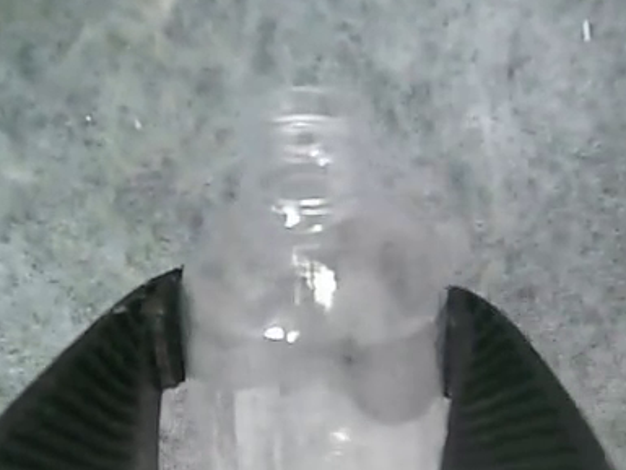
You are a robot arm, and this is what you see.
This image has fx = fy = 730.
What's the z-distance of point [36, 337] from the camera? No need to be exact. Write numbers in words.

Fifteen centimetres.

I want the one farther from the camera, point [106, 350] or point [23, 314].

Point [23, 314].

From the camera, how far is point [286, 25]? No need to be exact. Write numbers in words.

Twelve centimetres.

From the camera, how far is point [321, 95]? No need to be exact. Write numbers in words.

Twelve centimetres.

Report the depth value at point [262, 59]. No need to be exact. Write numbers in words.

Twelve centimetres.

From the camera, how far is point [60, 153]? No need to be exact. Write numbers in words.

Thirteen centimetres.

